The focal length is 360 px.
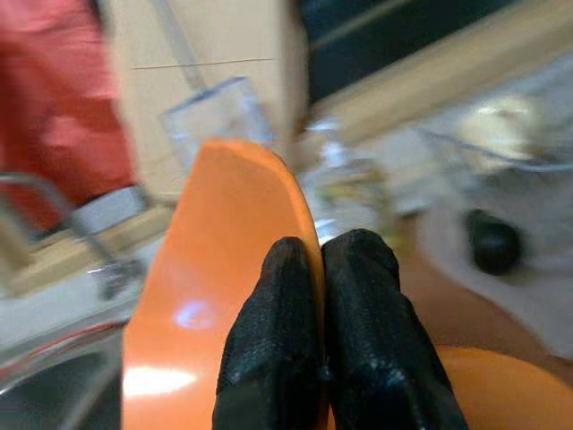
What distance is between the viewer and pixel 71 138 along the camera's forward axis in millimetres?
599

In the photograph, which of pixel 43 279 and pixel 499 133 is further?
pixel 43 279

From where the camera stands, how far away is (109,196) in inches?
25.47

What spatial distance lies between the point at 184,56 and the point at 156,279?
403 millimetres

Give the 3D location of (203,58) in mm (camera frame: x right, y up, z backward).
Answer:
(-115, 216, -508)

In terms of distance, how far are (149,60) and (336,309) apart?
1.814 feet

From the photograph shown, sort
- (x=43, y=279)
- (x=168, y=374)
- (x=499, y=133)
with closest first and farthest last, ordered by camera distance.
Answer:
(x=168, y=374)
(x=499, y=133)
(x=43, y=279)

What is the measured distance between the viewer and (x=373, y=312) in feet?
0.206

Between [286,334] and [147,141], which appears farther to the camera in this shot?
[147,141]

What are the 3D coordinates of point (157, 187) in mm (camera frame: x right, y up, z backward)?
(-207, 39, -582)

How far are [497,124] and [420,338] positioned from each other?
39.3 cm

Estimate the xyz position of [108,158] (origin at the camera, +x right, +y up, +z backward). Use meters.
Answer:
(-0.301, 0.092, -0.614)

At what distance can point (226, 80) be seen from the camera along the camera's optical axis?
50.5 centimetres

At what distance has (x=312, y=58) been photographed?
54.5 cm

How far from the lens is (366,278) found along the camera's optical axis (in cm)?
7.0

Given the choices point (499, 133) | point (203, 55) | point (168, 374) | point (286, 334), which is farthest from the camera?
point (203, 55)

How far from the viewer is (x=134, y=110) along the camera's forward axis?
0.549m

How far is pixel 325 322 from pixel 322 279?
11mm

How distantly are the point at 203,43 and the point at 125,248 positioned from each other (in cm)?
37.6

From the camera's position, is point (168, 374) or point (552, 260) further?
point (552, 260)

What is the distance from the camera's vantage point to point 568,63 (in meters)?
0.448

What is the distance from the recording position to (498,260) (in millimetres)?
289

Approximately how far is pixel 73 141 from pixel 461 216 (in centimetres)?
59.8
